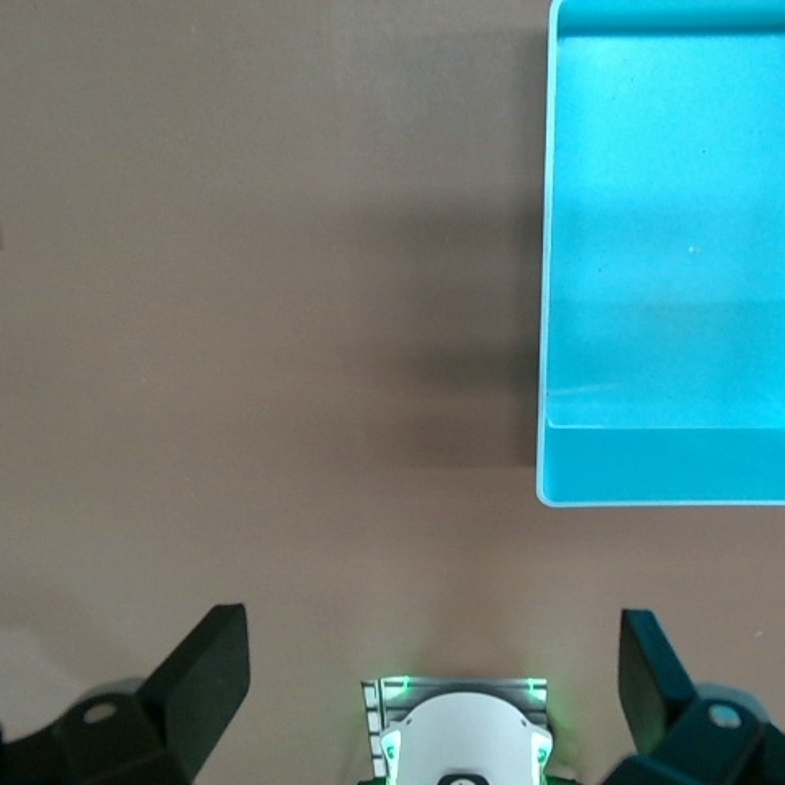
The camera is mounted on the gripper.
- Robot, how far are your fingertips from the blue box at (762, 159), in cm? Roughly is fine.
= 42
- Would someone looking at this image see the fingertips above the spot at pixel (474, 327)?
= no
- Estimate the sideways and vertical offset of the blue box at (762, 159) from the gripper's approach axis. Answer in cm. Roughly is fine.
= 22 right; 19 up
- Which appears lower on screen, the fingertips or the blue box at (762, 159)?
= the fingertips
